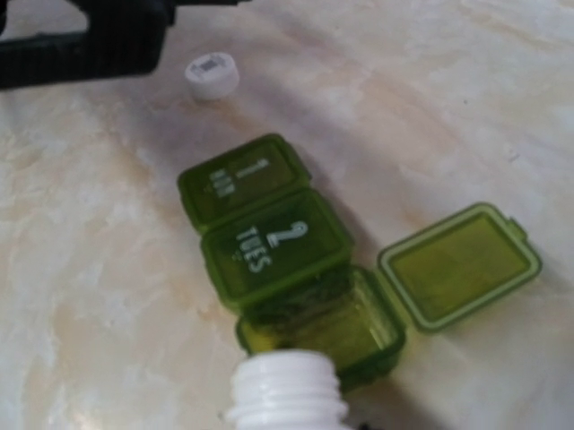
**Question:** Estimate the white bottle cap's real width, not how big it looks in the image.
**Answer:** roughly 2.4 cm

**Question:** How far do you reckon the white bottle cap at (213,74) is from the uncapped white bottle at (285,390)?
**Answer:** roughly 16.8 cm

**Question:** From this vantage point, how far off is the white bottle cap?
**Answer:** roughly 21.3 cm

